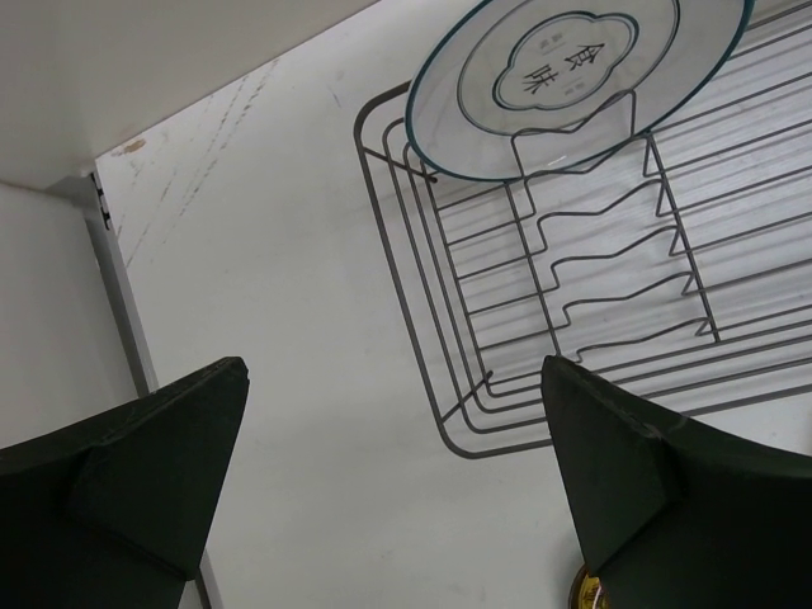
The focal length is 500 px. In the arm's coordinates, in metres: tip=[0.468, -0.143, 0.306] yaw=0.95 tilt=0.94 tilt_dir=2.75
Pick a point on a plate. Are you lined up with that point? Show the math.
Plate: pixel (534, 76)
Going straight down, the gripper lands at: (504, 336)
Offset right in the picture ≈ 0.035 m
Offset up in the picture ≈ 0.165 m
Picture right, in the arm's axes = (cos(yaw), sin(yaw)) = (cos(0.95), sin(0.95)) = (0.582, 0.813)
Picture up, in the arm's axes = (-sin(yaw), cos(yaw)) = (-0.813, 0.582)
Move = offset right × picture right + offset up × picture up = 0.035 × (0.582, 0.813) + 0.165 × (-0.813, 0.582) = (-0.114, 0.124) m
Goal = tip + move = (0.468, -0.143) + (-0.114, 0.124) = (0.354, -0.019) m
Distance to move = √((-0.114)² + 0.124²) = 0.168 m
Lined up (within 0.02 m)? 0.168 ≥ 0.02, so no
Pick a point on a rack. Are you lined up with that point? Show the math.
Rack: pixel (652, 263)
Going straight down, the gripper lands at: (504, 336)
Offset right in the picture ≈ 0.116 m
Offset up in the picture ≈ 0.057 m
Picture right, in the arm's axes = (cos(yaw), sin(yaw)) = (cos(0.95), sin(0.95)) = (0.582, 0.813)
Picture up, in the arm's axes = (-sin(yaw), cos(yaw)) = (-0.813, 0.582)
Move = offset right × picture right + offset up × picture up = 0.116 × (0.582, 0.813) + 0.057 × (-0.813, 0.582) = (0.021, 0.127) m
Goal = tip + move = (0.468, -0.143) + (0.021, 0.127) = (0.489, -0.016) m
Distance to move = √(0.021² + 0.127²) = 0.129 m
Lined up (within 0.02 m)? 0.129 ≥ 0.02, so no
